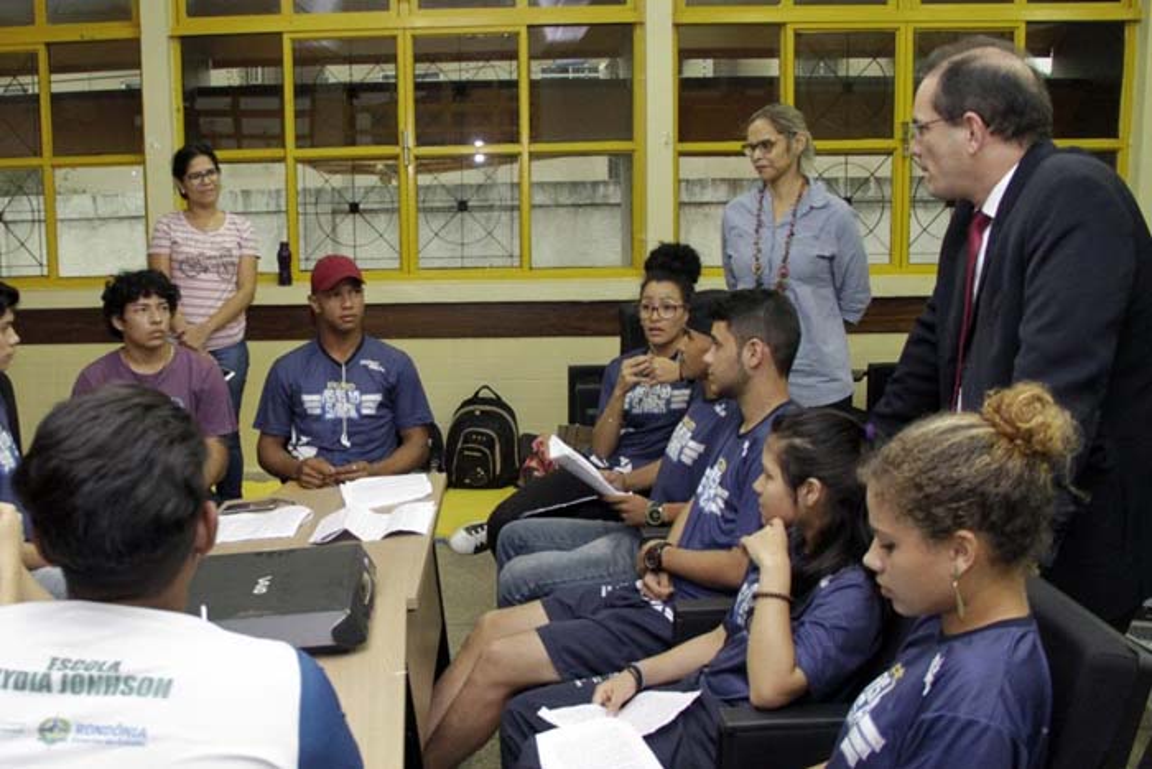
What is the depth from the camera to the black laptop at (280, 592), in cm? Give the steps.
Opposite edges: (188, 606), (375, 598)
True span parallel to the image plane ≈ 30.4 cm
Apparent span = sqrt((375 - 188)^2 + (606 - 598)^2) = 187 px
Focal length ≈ 1060 px
Distance = focal length * true span / apparent span = 1060 * 30.4 / 187 = 172.3 cm
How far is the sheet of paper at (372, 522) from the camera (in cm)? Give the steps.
Opposite edges: (315, 528), (435, 516)
True span parallel to the image plane ≈ 27.9 cm
Apparent span = sqrt((435 - 315)^2 + (528 - 516)^2) = 121 px
Distance = focal length * true span / apparent span = 1060 * 27.9 / 121 = 244.4 cm
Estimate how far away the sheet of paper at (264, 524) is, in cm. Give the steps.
Opposite edges: (217, 525), (312, 517)
True span parallel to the image plane ≈ 22.4 cm
Apparent span = sqrt((312 - 217)^2 + (525 - 517)^2) = 95 px
Distance = focal length * true span / apparent span = 1060 * 22.4 / 95 = 249.9 cm
